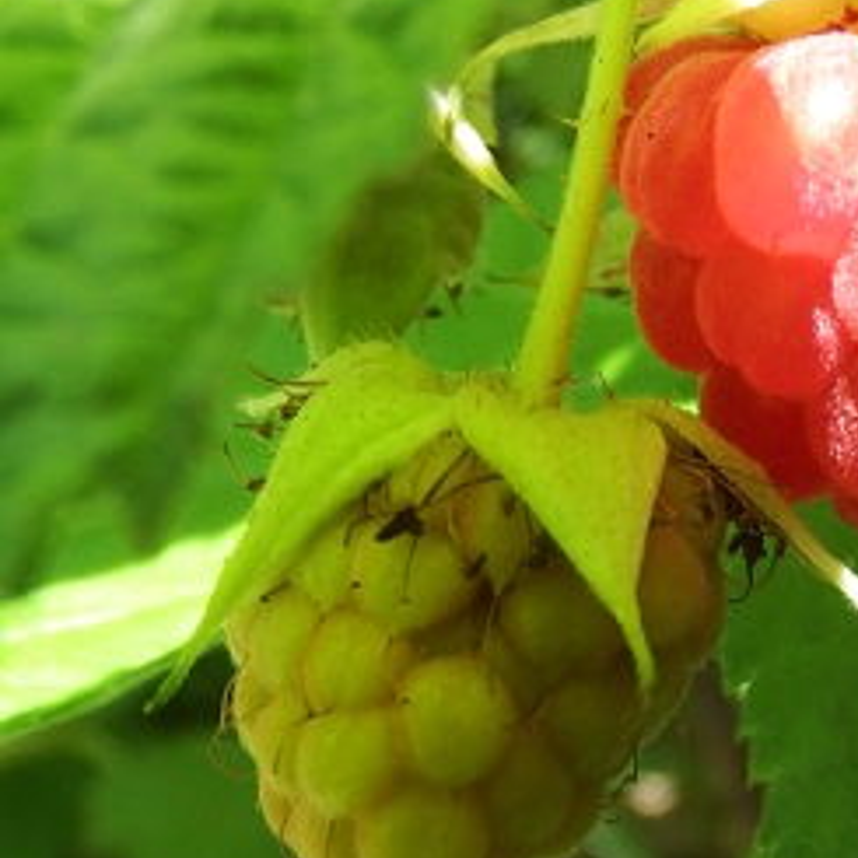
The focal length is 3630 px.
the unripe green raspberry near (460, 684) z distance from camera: 9.2 cm
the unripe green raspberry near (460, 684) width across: 1.4 cm
